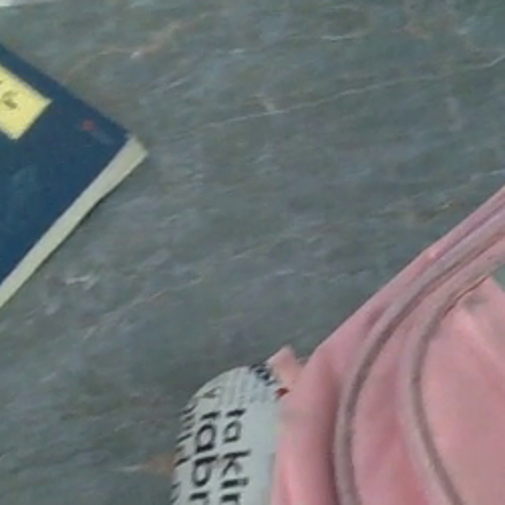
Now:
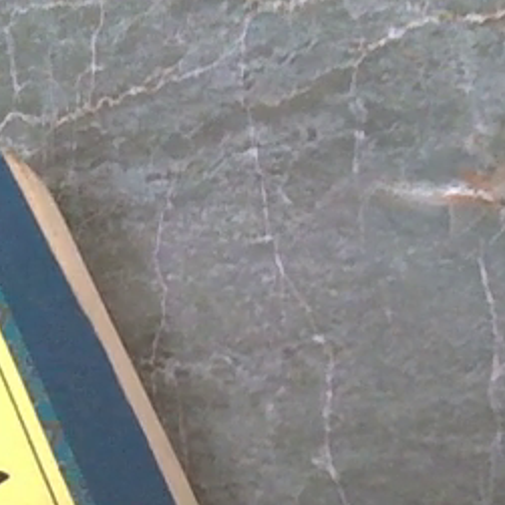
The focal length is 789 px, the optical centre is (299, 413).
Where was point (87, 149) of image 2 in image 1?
[33, 462]
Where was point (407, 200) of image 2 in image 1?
[125, 470]
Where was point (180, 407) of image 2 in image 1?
out of view
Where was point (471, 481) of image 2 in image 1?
out of view
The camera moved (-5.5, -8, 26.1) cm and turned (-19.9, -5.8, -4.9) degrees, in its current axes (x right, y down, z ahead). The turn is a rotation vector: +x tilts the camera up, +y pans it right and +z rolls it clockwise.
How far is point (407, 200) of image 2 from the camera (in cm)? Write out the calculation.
In image 1: (125, 470)
Lens distortion: small
With the camera's turn undone = (125, 470) rotated by (19.9, 5.8, 4.9) degrees = (210, 179)
Shift in x = 210 - 407 = -197 px
Pixels from centre = 210 - 299 = -89 px
Depth = (focal length * move right - pixels from centre * move ahead) / shift = (789 * (-5.5) - (-89) * 26.1) / (-197) = (-4339.5 - (-2322.9)) / (-197) = -2016.6 / (-197) = 10.2 cm
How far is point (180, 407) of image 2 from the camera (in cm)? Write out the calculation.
In image 1: out of view, so can't triangulate
Depth by eye ~ 11.2 cm
